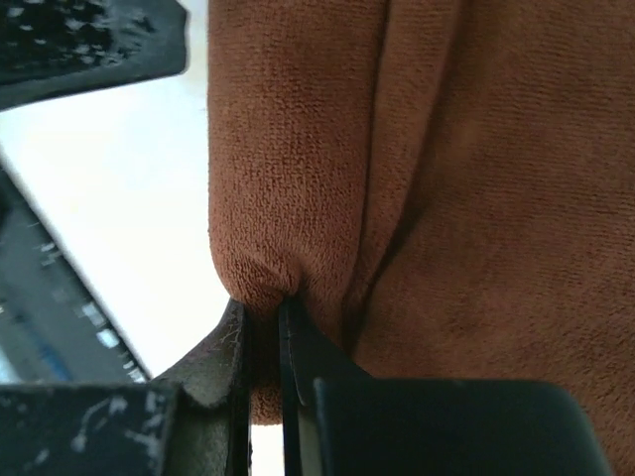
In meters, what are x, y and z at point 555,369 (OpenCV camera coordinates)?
(0.068, 0.038, 0.127)

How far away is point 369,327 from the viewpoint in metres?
0.144

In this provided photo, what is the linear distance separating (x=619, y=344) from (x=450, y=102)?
80 millimetres

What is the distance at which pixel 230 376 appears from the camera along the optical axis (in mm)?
76

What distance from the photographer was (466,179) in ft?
0.414

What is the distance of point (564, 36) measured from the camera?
0.110 meters

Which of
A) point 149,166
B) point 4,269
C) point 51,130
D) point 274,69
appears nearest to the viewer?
point 274,69

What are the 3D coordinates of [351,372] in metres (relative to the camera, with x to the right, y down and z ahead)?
(0.006, 0.025, 0.082)

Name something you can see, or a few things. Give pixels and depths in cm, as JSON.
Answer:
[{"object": "towel", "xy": [479, 197], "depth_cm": 12.6}]

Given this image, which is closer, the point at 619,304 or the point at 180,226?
the point at 619,304

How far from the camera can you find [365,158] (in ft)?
0.398

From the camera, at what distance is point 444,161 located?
127mm

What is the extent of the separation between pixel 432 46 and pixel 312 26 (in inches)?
1.28

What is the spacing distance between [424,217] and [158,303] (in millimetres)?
141

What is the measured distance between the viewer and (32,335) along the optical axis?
25.6cm

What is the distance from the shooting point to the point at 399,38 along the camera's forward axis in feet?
0.373

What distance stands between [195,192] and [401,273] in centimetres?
9.5

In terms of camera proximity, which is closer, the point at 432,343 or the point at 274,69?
the point at 274,69
